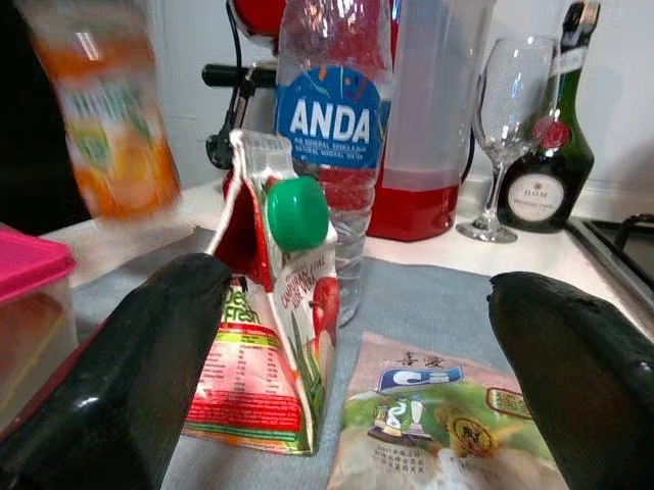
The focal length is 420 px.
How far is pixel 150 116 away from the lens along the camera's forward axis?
212mm

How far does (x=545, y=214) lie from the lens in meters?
0.456

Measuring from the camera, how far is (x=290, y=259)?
0.163 metres

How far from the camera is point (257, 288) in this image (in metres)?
0.149

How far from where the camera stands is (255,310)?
156mm

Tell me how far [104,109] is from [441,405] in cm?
19.8

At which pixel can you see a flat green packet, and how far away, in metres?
(438, 420), 0.143 metres

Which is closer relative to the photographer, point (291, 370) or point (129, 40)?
point (291, 370)

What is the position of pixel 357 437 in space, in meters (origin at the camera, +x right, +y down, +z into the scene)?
(0.010, 0.064, 0.134)

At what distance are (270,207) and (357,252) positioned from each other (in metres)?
0.095

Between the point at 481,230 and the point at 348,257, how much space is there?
26.7cm

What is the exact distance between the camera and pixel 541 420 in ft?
0.273

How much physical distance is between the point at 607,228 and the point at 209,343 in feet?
1.642

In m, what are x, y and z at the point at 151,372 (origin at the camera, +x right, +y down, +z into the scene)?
(-0.026, 0.020, 0.062)

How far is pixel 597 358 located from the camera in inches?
2.52

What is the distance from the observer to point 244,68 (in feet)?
1.480

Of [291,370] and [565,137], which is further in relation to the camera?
[565,137]

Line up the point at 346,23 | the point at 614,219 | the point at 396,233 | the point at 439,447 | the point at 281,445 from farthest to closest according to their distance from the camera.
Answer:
the point at 614,219 → the point at 396,233 → the point at 346,23 → the point at 281,445 → the point at 439,447
